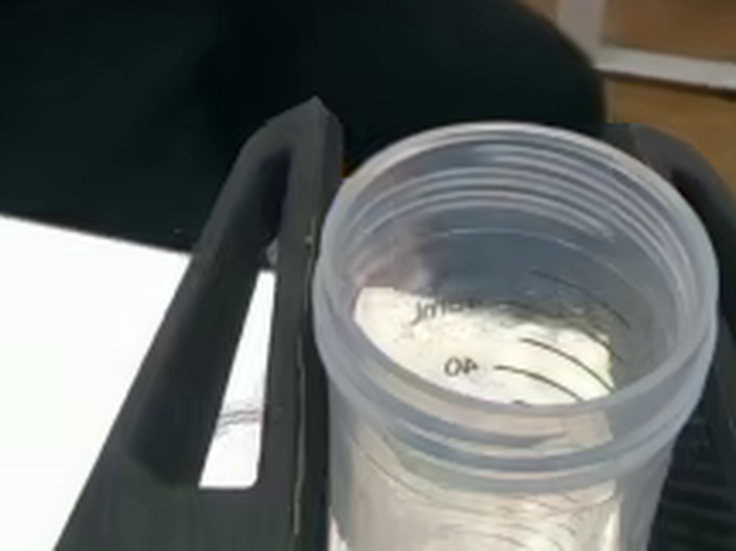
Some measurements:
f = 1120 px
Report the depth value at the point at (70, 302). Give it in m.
roughly 0.422 m

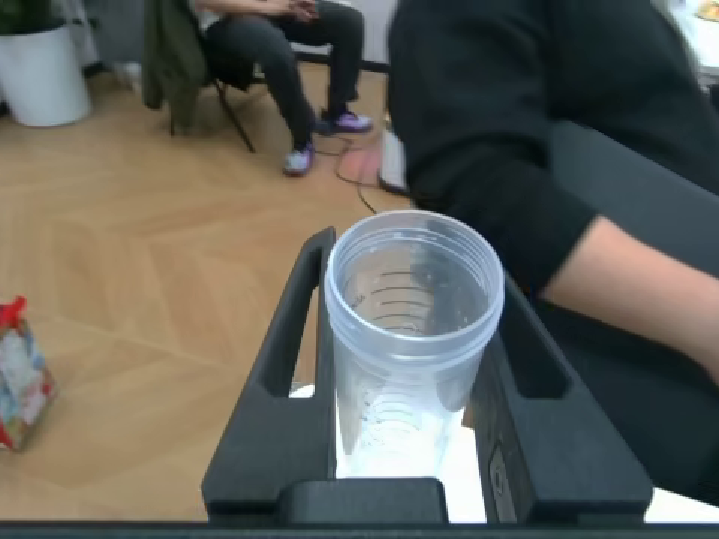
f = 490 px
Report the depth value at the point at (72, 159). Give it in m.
roughly 1.923 m

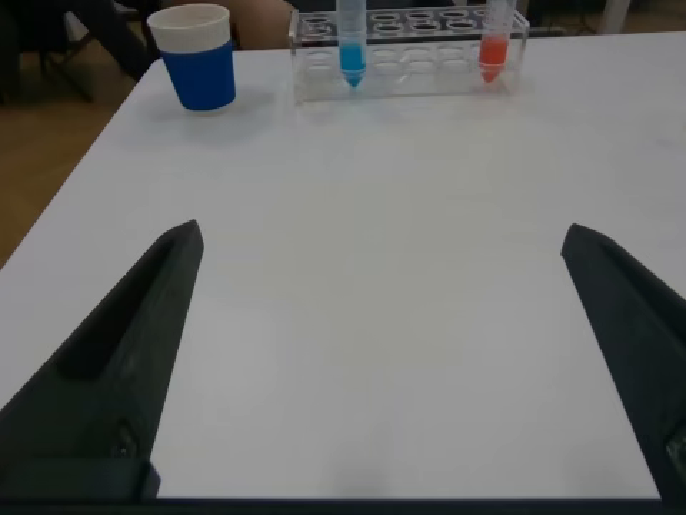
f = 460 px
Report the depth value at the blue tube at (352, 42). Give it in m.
roughly 0.456 m

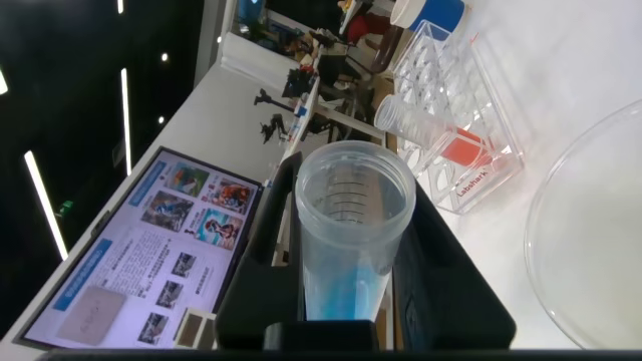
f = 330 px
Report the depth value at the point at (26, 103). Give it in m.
roughly 2.949 m

